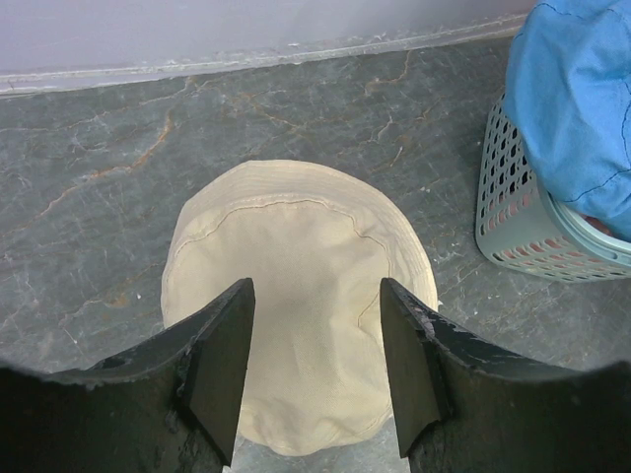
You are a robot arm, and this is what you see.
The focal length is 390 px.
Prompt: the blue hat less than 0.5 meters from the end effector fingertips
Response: Yes

